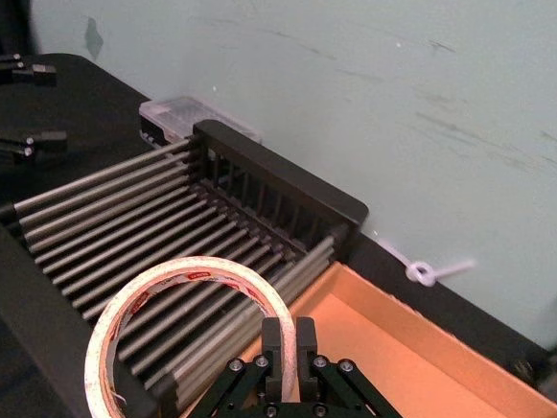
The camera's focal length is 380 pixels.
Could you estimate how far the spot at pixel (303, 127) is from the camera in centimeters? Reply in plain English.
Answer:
Looks like 44.7 cm.
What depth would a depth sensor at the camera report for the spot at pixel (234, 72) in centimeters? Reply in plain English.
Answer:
Roughly 48.7 cm from the viewpoint.
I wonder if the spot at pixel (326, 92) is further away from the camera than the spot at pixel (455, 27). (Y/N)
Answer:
Y
